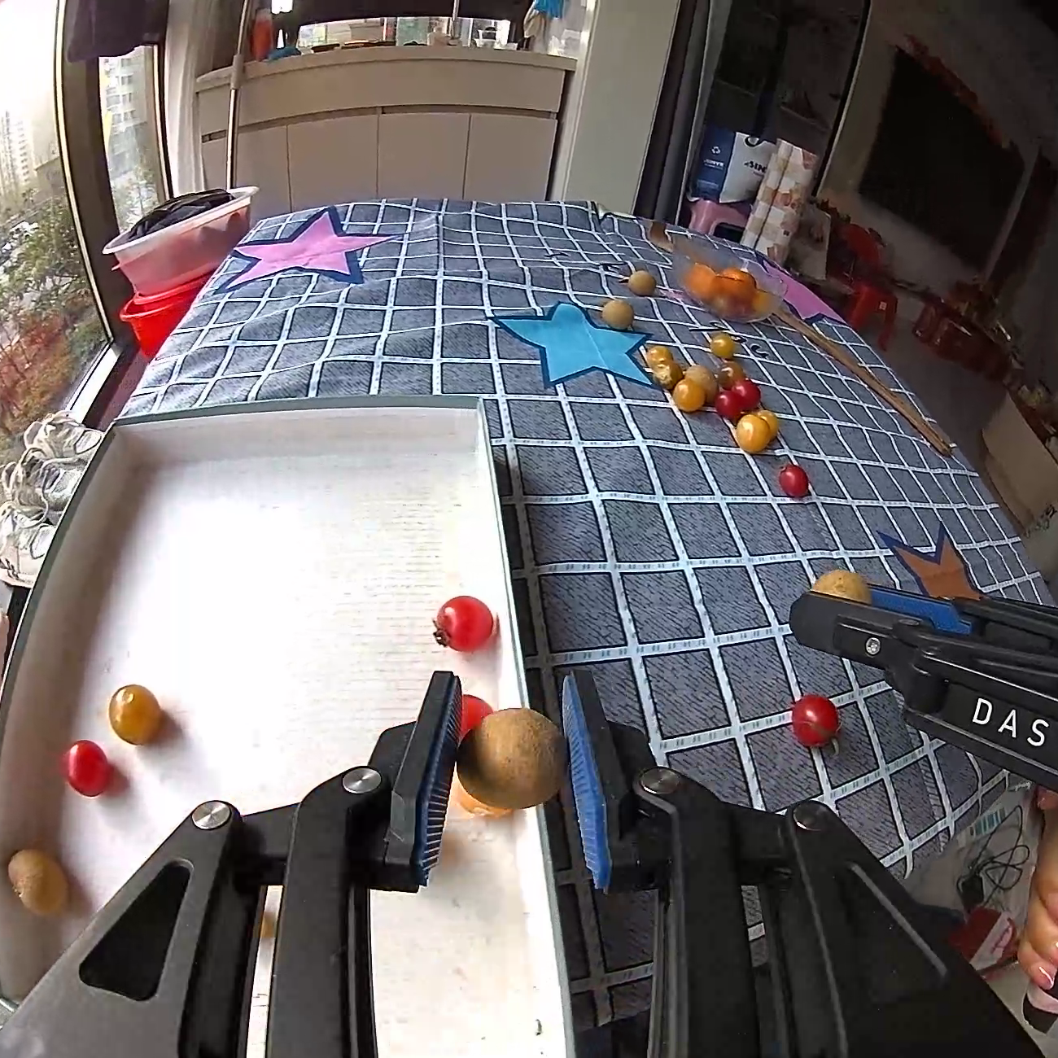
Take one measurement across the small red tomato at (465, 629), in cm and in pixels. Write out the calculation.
Actual size ≈ 2.1 cm
Endpoints: (465, 596), (465, 651)
Apparent size = 651 - 596 = 55 px
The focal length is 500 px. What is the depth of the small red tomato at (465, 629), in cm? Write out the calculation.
Distance from the camera = focal length * actual size / apparent size = 500 * 2.1 / 55 = 19.1 cm
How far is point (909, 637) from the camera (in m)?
0.10
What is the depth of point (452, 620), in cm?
18.4
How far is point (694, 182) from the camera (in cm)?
135.2
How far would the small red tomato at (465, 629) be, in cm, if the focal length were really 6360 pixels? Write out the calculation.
Distance from the camera = focal length * actual size / apparent size = 6360 * 2.1 / 55 = 242.8 cm
